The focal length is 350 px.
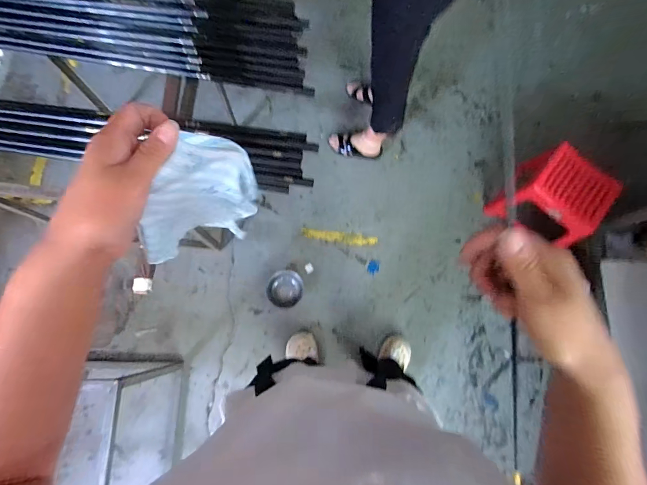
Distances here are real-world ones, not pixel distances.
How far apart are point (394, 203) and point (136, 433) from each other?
4.186 feet

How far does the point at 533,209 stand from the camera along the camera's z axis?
125.4cm

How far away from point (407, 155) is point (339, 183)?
31.7 cm

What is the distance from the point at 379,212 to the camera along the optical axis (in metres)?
1.38

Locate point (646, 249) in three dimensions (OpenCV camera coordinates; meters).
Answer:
(1.075, 0.022, 1.151)

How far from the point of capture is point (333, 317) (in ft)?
4.25

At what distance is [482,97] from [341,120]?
0.66 m

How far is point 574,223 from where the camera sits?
1.16m

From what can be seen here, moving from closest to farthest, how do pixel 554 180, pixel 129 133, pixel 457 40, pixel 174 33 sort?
pixel 129 133 < pixel 174 33 < pixel 554 180 < pixel 457 40

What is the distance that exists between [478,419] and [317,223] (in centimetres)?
91.5

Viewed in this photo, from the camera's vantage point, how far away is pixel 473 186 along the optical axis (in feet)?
4.66

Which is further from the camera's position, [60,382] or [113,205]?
[60,382]

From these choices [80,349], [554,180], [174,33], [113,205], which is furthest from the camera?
[554,180]

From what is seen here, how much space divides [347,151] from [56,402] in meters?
1.26

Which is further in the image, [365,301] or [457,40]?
[457,40]

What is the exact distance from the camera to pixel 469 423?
122.6cm

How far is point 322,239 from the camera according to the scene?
134.4cm

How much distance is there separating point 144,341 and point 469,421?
1.19 meters

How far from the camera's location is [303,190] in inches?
52.70

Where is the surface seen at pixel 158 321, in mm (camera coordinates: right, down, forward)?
(-602, 289, 1262)

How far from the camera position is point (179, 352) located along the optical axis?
48.89 inches

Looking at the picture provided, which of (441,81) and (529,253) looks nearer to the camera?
(529,253)

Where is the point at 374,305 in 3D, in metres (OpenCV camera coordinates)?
(0.193, 0.242, 1.317)
